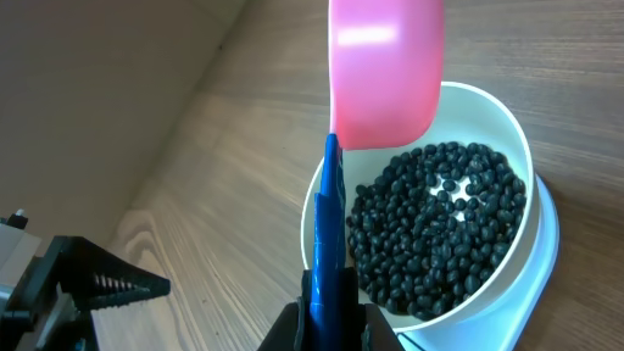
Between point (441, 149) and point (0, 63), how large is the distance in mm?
810

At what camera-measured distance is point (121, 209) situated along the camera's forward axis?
3.000ft

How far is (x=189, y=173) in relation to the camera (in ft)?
2.46

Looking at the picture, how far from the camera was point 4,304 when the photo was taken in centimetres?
20.6

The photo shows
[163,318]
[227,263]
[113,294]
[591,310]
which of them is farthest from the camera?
[163,318]

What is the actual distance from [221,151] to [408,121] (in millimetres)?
599

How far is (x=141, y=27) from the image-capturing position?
2.741ft

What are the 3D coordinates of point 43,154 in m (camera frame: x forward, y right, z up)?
(0.809, -0.531, 0.042)

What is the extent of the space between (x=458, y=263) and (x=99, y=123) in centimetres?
81.7

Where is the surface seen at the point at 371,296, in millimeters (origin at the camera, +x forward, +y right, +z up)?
(274, 42, -85)

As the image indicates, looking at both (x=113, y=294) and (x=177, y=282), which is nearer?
(x=113, y=294)

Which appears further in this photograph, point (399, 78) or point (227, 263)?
point (227, 263)

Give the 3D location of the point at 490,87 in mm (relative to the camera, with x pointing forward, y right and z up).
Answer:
(353, 164, 81)

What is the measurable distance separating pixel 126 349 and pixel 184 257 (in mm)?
183

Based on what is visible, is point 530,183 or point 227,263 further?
point 227,263

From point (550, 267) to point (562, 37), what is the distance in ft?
0.66

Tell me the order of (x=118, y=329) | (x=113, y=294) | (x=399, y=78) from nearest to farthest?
1. (x=399, y=78)
2. (x=113, y=294)
3. (x=118, y=329)

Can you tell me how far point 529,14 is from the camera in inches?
13.93

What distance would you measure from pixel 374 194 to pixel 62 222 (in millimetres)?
798

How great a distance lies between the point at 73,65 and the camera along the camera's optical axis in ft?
2.60

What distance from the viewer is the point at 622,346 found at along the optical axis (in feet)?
0.71

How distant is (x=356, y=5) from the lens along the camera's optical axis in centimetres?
11.6

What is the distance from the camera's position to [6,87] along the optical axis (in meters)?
0.75
